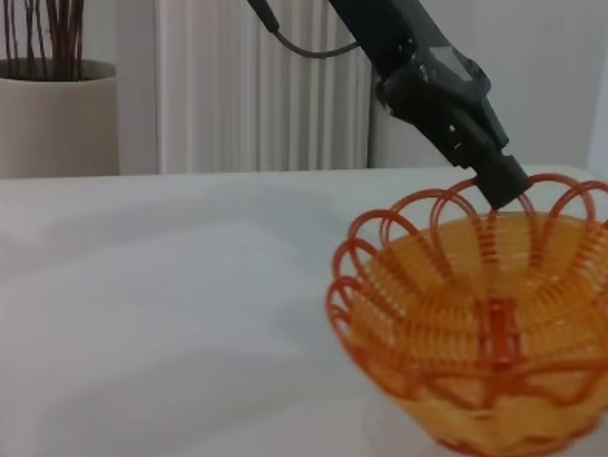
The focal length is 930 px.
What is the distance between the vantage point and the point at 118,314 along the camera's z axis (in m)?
0.496

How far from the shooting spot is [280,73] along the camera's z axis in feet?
5.535

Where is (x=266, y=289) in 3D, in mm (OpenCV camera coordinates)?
(-21, 34, 530)

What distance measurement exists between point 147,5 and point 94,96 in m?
0.477

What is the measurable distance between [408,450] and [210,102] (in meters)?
1.374

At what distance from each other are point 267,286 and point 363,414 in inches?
5.85

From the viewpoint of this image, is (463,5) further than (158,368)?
Yes

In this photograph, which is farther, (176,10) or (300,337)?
(176,10)

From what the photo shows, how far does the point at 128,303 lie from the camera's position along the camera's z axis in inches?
20.05

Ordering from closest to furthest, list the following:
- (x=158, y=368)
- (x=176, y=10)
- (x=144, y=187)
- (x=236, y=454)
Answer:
(x=236, y=454) < (x=158, y=368) < (x=144, y=187) < (x=176, y=10)

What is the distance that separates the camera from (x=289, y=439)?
38.2 centimetres

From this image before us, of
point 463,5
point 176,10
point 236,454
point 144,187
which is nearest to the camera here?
point 236,454

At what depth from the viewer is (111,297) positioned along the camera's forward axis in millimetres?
515

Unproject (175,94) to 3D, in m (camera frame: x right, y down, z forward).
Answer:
(-0.227, -0.237, 1.693)

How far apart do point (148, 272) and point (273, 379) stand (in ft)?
0.486

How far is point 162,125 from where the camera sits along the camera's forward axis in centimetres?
169.8

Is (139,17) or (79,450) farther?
(139,17)

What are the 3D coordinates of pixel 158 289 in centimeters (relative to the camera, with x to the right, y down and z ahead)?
(-8.0, 3.4, 52.6)

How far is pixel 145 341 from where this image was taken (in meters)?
0.465

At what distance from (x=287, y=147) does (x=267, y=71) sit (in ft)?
0.479

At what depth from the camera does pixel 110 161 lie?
2194mm

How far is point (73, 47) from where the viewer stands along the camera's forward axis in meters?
2.333

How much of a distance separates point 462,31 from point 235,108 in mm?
530
